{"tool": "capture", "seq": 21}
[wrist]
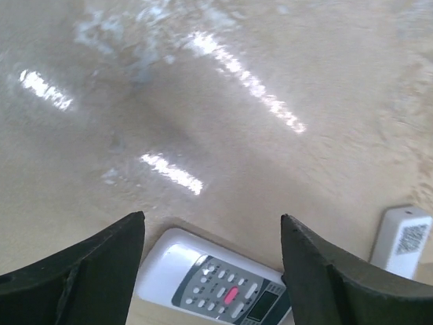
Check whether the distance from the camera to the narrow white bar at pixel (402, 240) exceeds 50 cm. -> No
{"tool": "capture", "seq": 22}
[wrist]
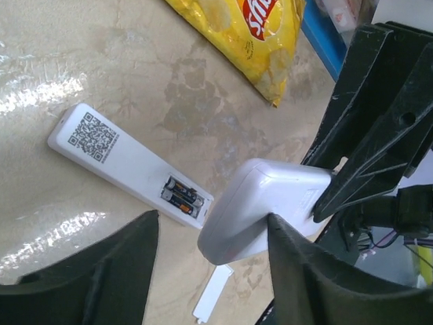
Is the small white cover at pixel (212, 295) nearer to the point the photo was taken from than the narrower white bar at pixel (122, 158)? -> No
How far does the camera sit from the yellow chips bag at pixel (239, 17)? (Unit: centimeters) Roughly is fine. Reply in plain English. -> Looks like 33 cm.
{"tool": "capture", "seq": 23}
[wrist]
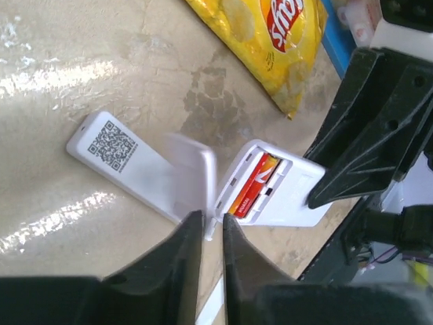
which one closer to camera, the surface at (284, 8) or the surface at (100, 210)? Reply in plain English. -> The surface at (100, 210).
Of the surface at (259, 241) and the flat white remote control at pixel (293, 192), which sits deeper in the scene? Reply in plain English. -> I think the surface at (259, 241).
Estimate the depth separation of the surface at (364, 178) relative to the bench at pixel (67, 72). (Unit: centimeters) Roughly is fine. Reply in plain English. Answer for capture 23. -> About 3 cm.
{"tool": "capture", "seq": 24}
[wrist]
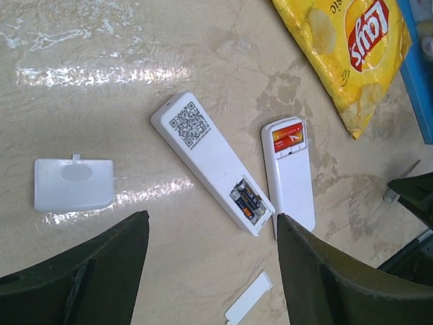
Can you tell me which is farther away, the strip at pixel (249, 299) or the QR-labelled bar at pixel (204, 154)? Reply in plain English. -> That's the strip.
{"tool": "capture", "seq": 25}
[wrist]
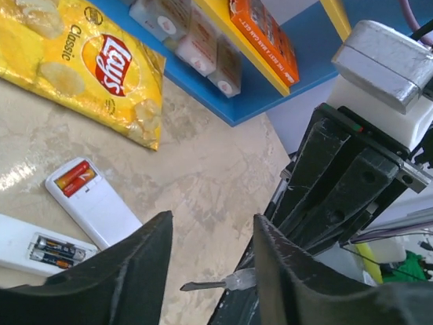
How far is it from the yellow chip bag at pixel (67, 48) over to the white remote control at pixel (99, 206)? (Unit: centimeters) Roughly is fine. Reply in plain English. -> They're about 20 cm apart.
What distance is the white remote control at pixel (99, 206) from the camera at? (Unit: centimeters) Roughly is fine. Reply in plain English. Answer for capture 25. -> 33 cm.
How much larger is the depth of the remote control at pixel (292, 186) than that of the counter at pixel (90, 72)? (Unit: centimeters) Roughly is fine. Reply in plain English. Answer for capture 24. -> 11 cm.
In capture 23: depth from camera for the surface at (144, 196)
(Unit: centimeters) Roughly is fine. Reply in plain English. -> Maybe 23 cm.
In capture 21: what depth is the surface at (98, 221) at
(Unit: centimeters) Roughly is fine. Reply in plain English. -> It's roughly 20 cm from the lens.
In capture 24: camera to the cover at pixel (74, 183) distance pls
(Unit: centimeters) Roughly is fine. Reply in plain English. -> The depth is 21 cm.
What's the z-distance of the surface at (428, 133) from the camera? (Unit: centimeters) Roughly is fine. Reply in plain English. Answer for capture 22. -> Close to 20 cm.
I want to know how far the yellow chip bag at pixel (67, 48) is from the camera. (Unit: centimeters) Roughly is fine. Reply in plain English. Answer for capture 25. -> 37 cm, roughly.
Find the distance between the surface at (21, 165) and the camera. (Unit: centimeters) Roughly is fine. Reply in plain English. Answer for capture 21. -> About 18 cm.
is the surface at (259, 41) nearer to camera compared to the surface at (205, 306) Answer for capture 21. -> Yes
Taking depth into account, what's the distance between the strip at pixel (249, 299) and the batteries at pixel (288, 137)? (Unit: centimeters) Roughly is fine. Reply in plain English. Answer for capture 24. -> ~18 cm
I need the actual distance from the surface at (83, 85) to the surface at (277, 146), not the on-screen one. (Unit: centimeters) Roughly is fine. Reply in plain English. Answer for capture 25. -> Straight line: 55 cm.
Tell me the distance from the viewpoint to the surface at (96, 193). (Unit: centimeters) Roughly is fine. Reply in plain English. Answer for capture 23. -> About 23 cm from the camera.
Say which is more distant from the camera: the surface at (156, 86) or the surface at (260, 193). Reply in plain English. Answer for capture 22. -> Probably the surface at (156, 86).
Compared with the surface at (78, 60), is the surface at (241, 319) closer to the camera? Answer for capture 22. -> No
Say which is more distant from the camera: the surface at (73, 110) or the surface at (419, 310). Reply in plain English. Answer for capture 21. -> The surface at (73, 110) sits farther back.
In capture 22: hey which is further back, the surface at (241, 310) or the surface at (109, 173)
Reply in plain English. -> The more distant is the surface at (241, 310).
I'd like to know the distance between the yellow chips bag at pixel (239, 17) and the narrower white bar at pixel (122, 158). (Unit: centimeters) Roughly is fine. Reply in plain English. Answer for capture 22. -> I get 21 cm.
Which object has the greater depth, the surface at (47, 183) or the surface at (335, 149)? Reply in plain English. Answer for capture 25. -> Farther: the surface at (47, 183)
